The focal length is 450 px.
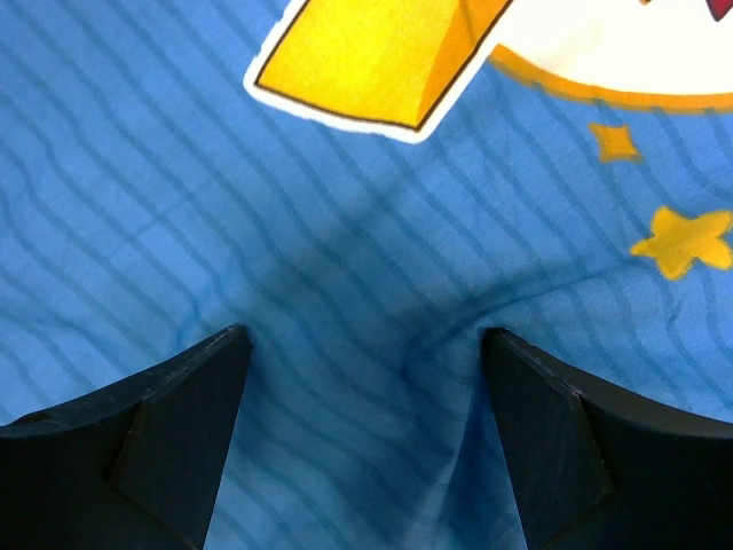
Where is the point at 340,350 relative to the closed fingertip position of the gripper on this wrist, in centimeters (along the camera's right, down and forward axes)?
(-0.7, 0.3, -0.6)

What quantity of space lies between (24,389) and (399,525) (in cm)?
13.3

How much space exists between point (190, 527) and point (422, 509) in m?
0.08

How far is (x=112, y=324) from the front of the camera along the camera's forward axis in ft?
0.47

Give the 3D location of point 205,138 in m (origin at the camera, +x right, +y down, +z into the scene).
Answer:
(-0.047, -0.040, 0.134)

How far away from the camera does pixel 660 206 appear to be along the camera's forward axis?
0.432 ft

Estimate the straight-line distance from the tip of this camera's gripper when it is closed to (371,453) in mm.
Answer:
39

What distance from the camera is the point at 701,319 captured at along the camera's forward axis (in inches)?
5.34

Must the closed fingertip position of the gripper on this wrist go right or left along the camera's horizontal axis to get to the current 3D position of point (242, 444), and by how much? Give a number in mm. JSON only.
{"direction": "left", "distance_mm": 41}

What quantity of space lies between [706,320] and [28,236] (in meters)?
0.21

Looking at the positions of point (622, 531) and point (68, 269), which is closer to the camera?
point (622, 531)

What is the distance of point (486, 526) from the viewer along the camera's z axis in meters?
0.15

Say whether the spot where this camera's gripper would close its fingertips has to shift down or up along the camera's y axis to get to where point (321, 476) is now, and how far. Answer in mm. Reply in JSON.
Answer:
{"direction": "down", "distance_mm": 48}

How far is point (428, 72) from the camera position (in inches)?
5.09

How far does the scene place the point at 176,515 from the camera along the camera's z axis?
0.312 feet

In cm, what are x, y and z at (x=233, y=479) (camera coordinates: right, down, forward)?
(-4.4, 7.0, 15.3)

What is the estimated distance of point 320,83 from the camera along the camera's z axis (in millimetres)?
131

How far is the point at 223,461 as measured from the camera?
12.5 cm

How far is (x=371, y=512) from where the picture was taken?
151 millimetres

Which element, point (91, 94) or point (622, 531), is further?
point (91, 94)

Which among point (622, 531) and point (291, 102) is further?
point (291, 102)

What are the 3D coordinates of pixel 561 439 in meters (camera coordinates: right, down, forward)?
(0.039, 0.032, 0.087)

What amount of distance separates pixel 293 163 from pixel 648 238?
0.11 m

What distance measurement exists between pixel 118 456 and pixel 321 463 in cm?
8.8

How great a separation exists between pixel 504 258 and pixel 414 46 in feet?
0.22
